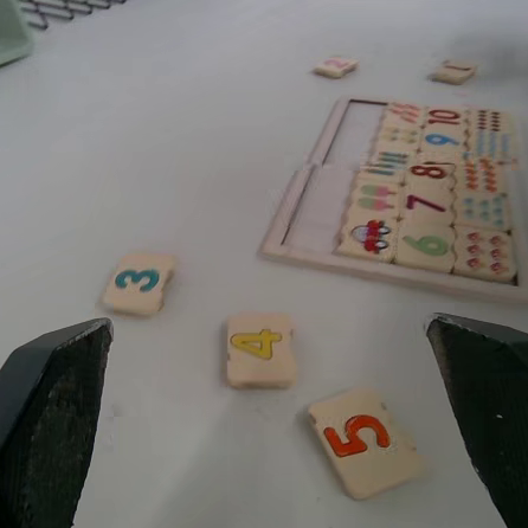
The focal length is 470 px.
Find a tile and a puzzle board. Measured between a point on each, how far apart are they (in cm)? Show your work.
Tile: at (373, 456), depth ≈ 15.6 cm
Puzzle board: at (405, 195), depth ≈ 26.8 cm
Gap in the image plane ≈ 12.1 cm
Depth gap = 26.8 - 15.6 = 11.2 cm
Distance = √(gap in the image plane² + depth gap²) = √(12.1² + 11.2²) = 16.5 cm
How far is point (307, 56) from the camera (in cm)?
45.5
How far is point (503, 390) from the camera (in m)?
0.075
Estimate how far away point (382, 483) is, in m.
0.150
